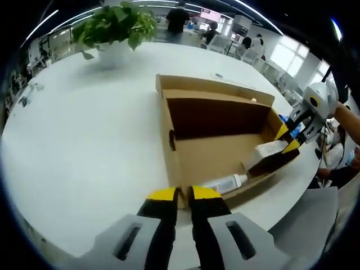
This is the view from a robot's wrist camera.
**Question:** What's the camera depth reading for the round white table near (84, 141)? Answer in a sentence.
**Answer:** It's 188 mm away.

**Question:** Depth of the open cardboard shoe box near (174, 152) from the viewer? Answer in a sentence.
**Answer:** It's about 133 mm away.

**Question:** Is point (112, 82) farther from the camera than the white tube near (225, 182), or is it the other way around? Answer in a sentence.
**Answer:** I think point (112, 82).

